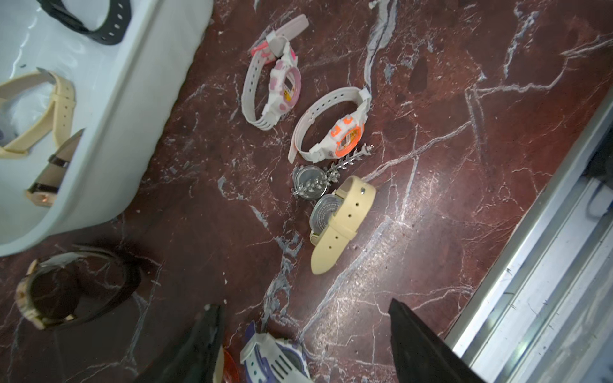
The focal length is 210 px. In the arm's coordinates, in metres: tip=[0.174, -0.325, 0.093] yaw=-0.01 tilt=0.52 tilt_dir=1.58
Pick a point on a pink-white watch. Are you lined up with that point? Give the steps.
Pink-white watch: pixel (275, 48)
Spot straight below the gripper: (307, 261)
Gap right in the picture: about -0.024 m
Gap up in the picture: about 0.161 m
Picture right, in the arm's axes = (cos(yaw), sin(yaw)) = (cos(-0.01), sin(-0.01)) = (1.000, -0.010)
Picture up, in the arm's axes = (-sin(yaw), cos(yaw)) = (0.010, 1.000)
Move = gap right * picture right + gap up * picture up = -0.024 * (1.000, -0.010) + 0.161 * (0.010, 1.000) = (-0.022, 0.161) m
Target = tip + move = (0.174, -0.325) + (-0.022, 0.161) = (0.152, -0.164) m
Distance to move = sqrt((-0.022)^2 + 0.161^2) = 0.162 m
Lined up (within 0.02 m)? 0.162 >= 0.02, so no
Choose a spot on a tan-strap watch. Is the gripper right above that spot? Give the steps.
Tan-strap watch: pixel (56, 118)
Spot straight below the gripper: (307, 261)
Gap right in the picture: about -0.201 m
Gap up in the picture: about 0.110 m
Picture right, in the arm's axes = (cos(yaw), sin(yaw)) = (cos(-0.01), sin(-0.01)) = (1.000, -0.010)
Picture up, in the arm's axes = (-sin(yaw), cos(yaw)) = (0.010, 1.000)
Move = gap right * picture right + gap up * picture up = -0.201 * (1.000, -0.010) + 0.110 * (0.010, 1.000) = (-0.200, 0.112) m
Target = tip + move = (0.174, -0.325) + (-0.200, 0.112) = (-0.026, -0.213) m
Distance to move = sqrt((-0.200)^2 + 0.112^2) = 0.229 m
Lined up (within 0.02 m)? 0.229 >= 0.02, so no
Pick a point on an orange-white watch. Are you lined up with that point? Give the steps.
Orange-white watch: pixel (343, 136)
Spot straight below the gripper: (307, 261)
Gap right in the picture: about 0.026 m
Gap up in the picture: about 0.089 m
Picture right, in the arm's axes = (cos(yaw), sin(yaw)) = (cos(-0.01), sin(-0.01)) = (1.000, -0.010)
Picture up, in the arm's axes = (-sin(yaw), cos(yaw)) = (0.010, 1.000)
Move = gap right * picture right + gap up * picture up = 0.026 * (1.000, -0.010) + 0.089 * (0.010, 1.000) = (0.027, 0.089) m
Target = tip + move = (0.174, -0.325) + (0.027, 0.089) = (0.201, -0.236) m
Distance to move = sqrt(0.027^2 + 0.089^2) = 0.093 m
Lined up (within 0.02 m)? 0.093 >= 0.02, so no
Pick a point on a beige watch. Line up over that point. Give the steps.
Beige watch: pixel (356, 193)
Spot straight below the gripper: (307, 261)
Gap right in the picture: about 0.028 m
Gap up in the picture: about 0.050 m
Picture right, in the arm's axes = (cos(yaw), sin(yaw)) = (cos(-0.01), sin(-0.01)) = (1.000, -0.010)
Picture up, in the arm's axes = (-sin(yaw), cos(yaw)) = (0.010, 1.000)
Move = gap right * picture right + gap up * picture up = 0.028 * (1.000, -0.010) + 0.050 * (0.010, 1.000) = (0.029, 0.050) m
Target = tip + move = (0.174, -0.325) + (0.029, 0.050) = (0.203, -0.275) m
Distance to move = sqrt(0.029^2 + 0.050^2) = 0.058 m
Already lined up (within 0.02 m)? 0.058 >= 0.02, so no
